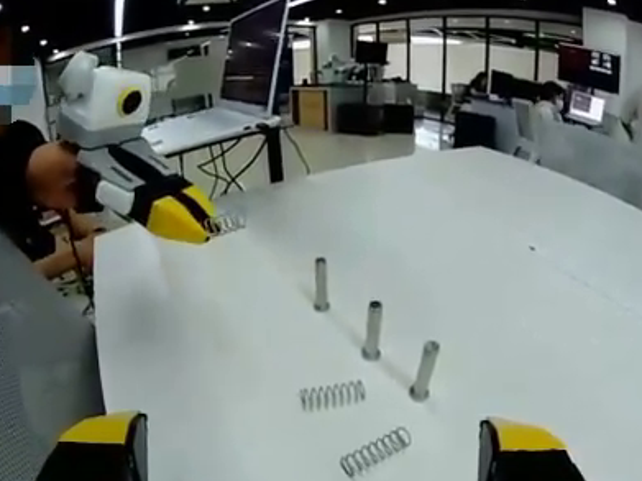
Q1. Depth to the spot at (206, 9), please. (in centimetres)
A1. Somewhere near 470.3 centimetres.

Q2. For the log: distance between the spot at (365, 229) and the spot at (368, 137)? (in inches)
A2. Roughly 181.3 inches in a straight line.

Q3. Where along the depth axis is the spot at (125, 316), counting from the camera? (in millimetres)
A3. The depth is 360 millimetres.

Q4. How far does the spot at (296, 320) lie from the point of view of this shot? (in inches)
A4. I'd estimate 13.9 inches.

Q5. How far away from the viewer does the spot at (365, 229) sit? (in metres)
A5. 0.537 metres or so.

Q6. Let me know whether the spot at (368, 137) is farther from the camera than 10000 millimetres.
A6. No.

